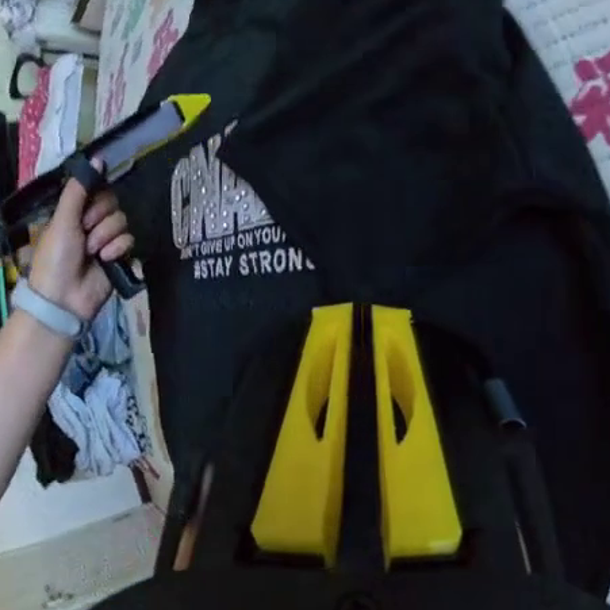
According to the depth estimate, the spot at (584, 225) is 5.5 inches from the camera.
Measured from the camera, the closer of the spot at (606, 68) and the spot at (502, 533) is the spot at (502, 533).
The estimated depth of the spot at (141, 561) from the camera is 82.6 inches.
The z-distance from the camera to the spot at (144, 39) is 23.6 inches.
